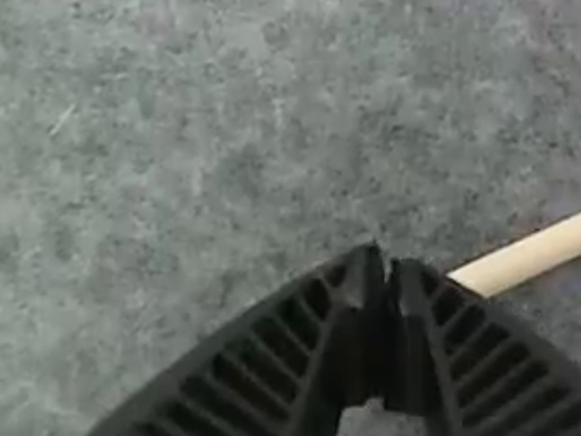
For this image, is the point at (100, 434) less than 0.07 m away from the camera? No.
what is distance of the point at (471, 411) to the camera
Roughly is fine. About 0.10 m.
